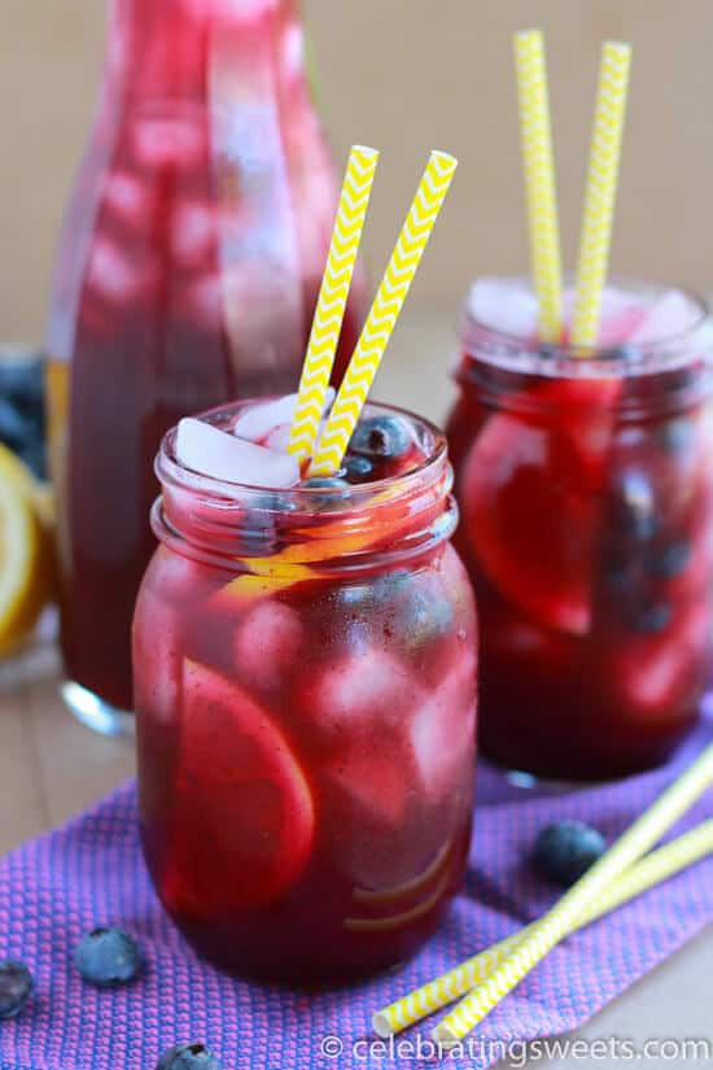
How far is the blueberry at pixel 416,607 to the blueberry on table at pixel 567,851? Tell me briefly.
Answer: Around 3.8 inches.
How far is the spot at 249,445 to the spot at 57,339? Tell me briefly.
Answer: Around 4.6 inches.
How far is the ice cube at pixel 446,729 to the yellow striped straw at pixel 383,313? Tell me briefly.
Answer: Around 3.7 inches.
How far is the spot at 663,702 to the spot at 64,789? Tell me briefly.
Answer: Around 6.4 inches.
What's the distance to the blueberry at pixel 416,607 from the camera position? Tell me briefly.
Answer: The depth is 18.8 inches.
